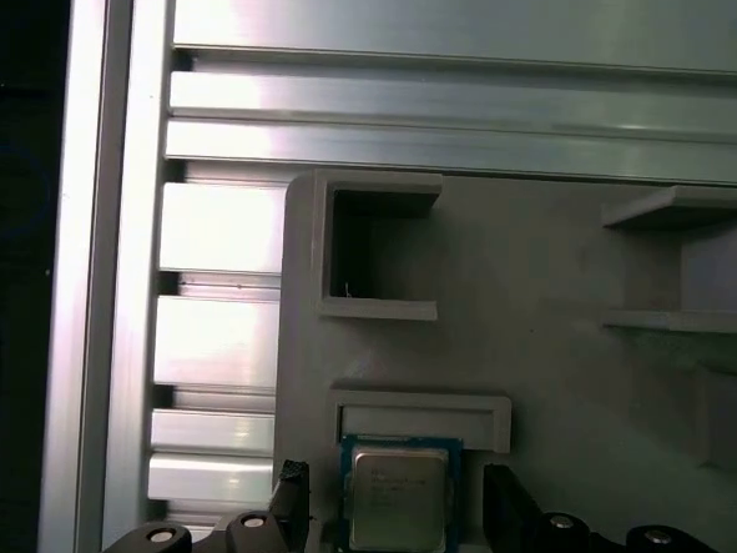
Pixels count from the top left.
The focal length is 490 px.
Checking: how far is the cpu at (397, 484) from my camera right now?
About 15.0 cm.
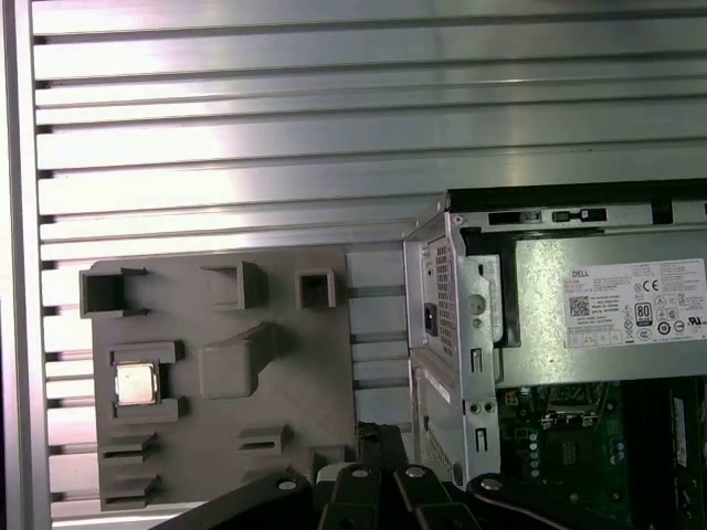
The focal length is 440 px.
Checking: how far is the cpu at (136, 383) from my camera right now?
About 35.6 cm.
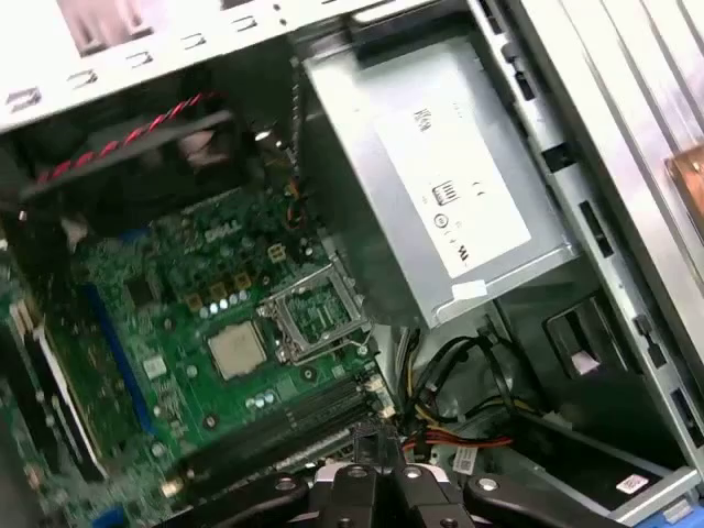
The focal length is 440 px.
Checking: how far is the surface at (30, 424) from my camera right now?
About 28.6 cm.
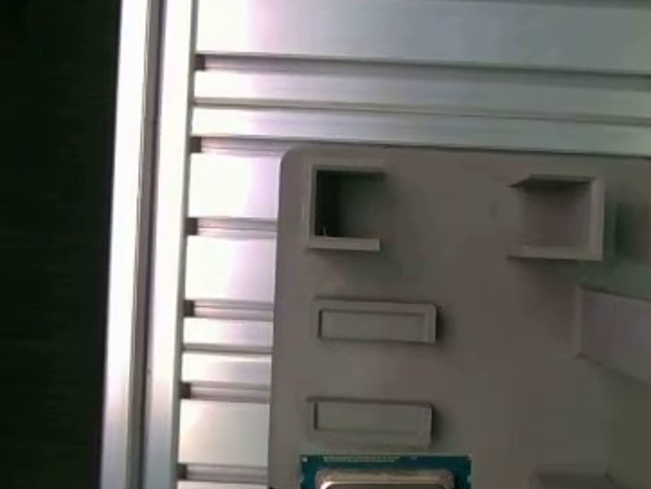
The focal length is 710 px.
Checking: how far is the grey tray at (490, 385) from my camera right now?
About 33.6 cm.
